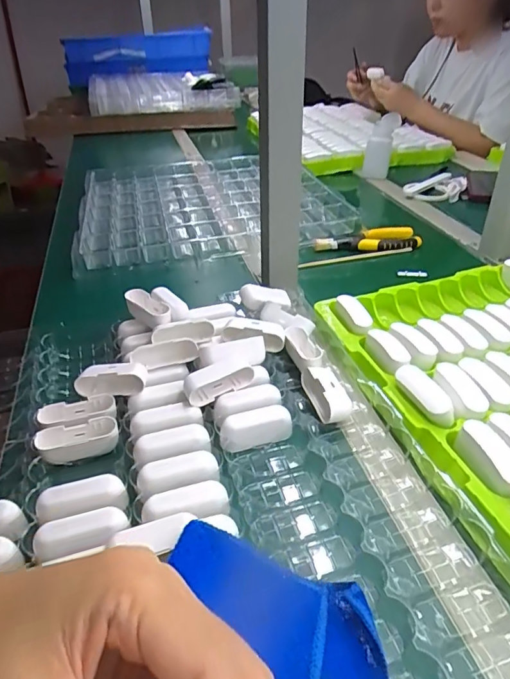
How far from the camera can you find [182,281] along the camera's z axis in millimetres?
713

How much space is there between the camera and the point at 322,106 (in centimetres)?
151.1

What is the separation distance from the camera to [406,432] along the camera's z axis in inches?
15.86

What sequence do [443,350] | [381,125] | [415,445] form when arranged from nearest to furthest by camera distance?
[415,445] < [443,350] < [381,125]

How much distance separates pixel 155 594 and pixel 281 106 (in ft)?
1.560

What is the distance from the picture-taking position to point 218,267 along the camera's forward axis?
74.5 centimetres

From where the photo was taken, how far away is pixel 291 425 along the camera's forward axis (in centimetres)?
42.5

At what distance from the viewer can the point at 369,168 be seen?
1024 mm

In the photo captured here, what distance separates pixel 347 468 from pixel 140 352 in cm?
22.5

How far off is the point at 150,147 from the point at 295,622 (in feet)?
5.001

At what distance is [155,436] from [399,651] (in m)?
0.232

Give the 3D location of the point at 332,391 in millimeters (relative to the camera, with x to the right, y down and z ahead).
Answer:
(71, 48, 443)

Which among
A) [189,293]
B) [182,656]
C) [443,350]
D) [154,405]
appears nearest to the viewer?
[182,656]

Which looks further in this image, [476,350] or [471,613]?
[476,350]

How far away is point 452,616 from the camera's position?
0.305 m

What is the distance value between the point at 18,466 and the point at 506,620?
1.223 ft

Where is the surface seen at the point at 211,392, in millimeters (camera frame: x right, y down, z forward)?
(-40, 48, 442)

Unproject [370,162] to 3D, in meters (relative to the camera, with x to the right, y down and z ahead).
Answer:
(0.241, -0.369, 1.007)

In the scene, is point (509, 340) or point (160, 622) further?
point (509, 340)

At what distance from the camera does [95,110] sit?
4.643 feet

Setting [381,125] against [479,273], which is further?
[381,125]

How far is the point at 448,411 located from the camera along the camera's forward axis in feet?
1.348

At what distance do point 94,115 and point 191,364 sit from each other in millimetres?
1252
